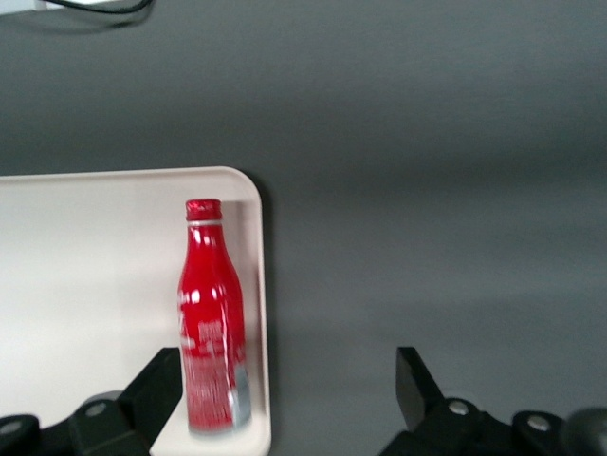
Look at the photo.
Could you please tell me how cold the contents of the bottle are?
I'm sorry, but I can't tell the temperature of the contents from a photo.
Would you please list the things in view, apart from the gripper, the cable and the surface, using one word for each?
Bottle, tray
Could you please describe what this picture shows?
A red bottle with a red cap lies on a pale tray on a dark grey surface, with black gripper fingers at the bottom of the view and part of a black cable at the top left.
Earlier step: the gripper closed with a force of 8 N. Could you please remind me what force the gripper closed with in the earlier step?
The gripper closed with a force of 8 N.
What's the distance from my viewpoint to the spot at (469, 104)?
31.3 centimetres
